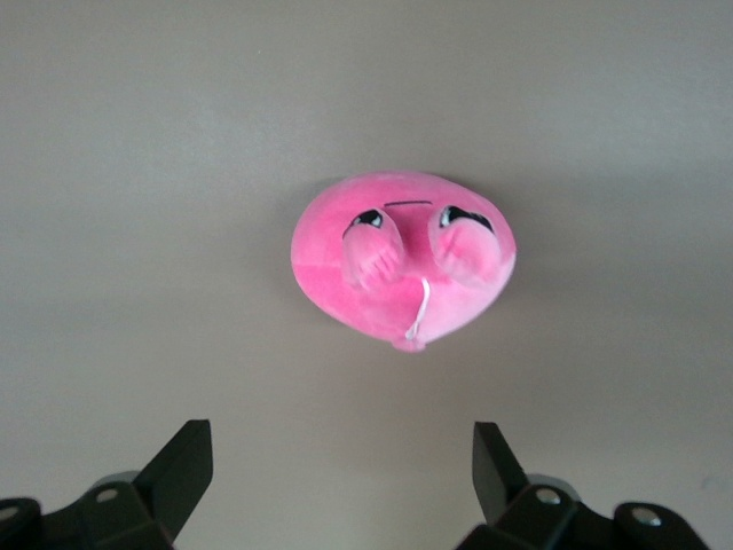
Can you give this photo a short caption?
Pink plush toy ahead of an open gripper
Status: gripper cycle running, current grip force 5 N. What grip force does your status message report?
The reported grip force is 5 N.
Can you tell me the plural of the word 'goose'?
Geese
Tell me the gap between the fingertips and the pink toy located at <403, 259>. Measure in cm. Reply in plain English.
The Euclidean distance from the gripper fingertips to the pink toy located at <403, 259> is 14.6 cm.
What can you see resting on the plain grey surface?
A pink plush toy with a stitched face is resting on the grey surface.
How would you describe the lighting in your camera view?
The lighting is soft and fairly dim, with only faint shadows.
